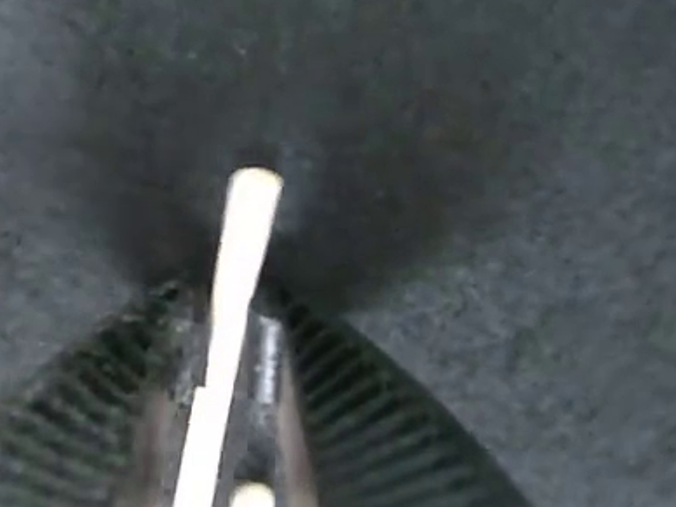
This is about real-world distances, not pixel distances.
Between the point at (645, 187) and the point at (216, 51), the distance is 5.8 cm.
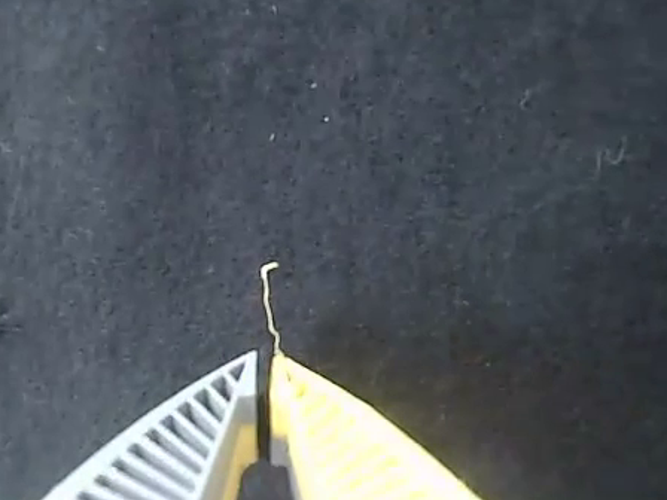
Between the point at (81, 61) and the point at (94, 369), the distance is 6.8 cm.
